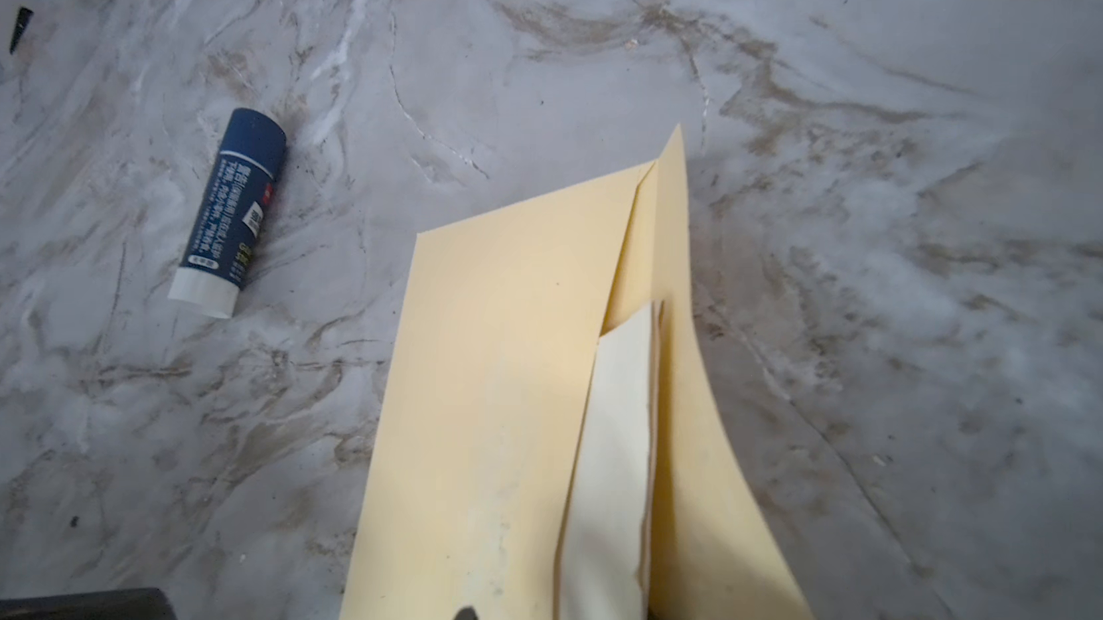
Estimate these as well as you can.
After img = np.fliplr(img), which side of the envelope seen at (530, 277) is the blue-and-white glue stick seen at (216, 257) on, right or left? Right.
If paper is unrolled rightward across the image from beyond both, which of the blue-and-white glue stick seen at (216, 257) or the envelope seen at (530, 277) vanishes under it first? The blue-and-white glue stick.
